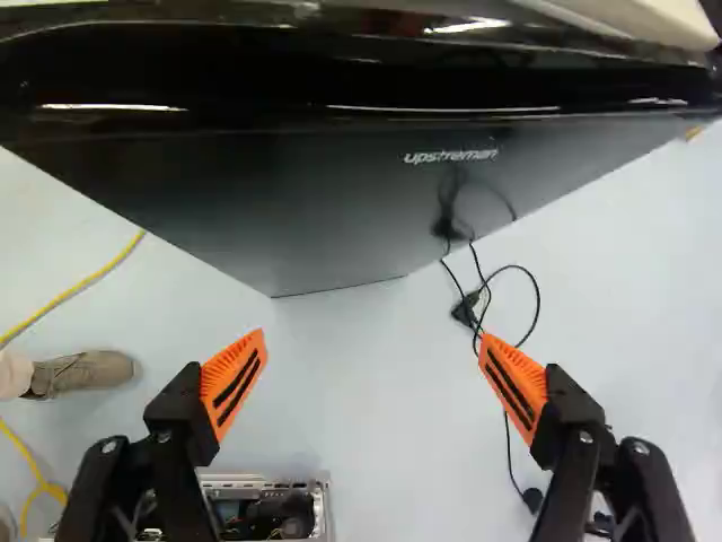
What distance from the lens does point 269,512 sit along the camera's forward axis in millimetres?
669

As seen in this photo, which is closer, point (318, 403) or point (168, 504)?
point (168, 504)

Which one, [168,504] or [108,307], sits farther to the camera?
[108,307]

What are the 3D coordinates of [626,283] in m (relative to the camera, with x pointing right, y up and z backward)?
(1.111, -0.008, -1.155)

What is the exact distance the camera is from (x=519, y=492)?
3.076 ft

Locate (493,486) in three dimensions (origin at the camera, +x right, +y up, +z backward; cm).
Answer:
(42.2, -70.5, -92.1)

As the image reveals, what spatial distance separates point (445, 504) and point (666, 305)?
51.10 inches

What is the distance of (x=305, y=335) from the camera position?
846 millimetres

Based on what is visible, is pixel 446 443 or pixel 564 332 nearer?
pixel 446 443

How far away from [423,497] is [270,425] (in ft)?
1.789

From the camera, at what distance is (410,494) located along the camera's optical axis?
33.68 inches

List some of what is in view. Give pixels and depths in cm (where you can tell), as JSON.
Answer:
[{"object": "floor", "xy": [372, 417], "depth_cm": 86.4}, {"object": "black cable", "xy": [537, 296]}, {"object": "fridge", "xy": [327, 213]}]

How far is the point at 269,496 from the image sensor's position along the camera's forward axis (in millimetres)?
691

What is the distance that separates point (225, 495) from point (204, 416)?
80.6 cm

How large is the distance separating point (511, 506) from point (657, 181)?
5.357 feet

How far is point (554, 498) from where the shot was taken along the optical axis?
0.084m

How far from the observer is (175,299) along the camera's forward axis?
772 mm

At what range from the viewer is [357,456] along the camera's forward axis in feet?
2.734
